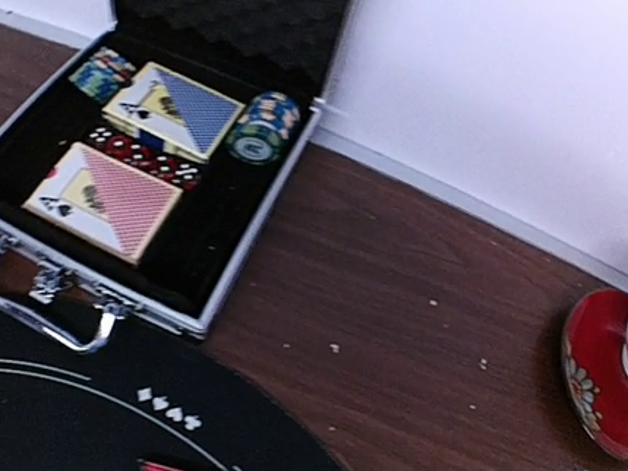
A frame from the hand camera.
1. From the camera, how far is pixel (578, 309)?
~36.2 cm
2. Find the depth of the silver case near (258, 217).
~32.1 cm
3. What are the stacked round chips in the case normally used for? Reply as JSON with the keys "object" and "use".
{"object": "poker chips", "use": "placing bets in games such as poker"}
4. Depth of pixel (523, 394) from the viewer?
~33.4 cm
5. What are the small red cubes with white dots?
Dice
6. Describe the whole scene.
An open silver case with a black lining sits on a dark wood surface near a white wall, holding two decks of cards, red dice and stacks of chips. In front of it is part of a black mat printed with white card suit symbols. A red object with a flower pattern is partly visible at the right edge.
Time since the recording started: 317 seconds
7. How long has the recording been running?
317 seconds
